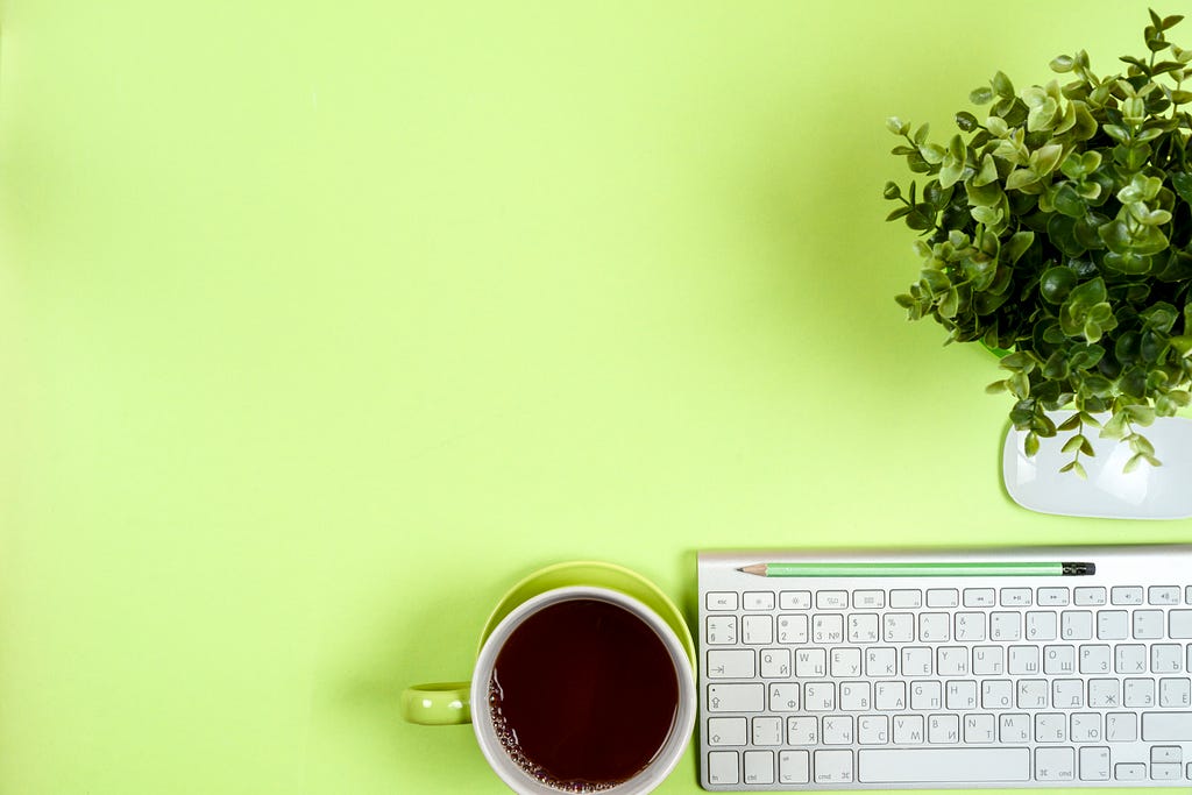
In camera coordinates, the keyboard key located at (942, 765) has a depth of 66.8 cm.
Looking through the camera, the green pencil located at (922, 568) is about 66.8 cm away.
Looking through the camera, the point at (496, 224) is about 68.7 cm away.
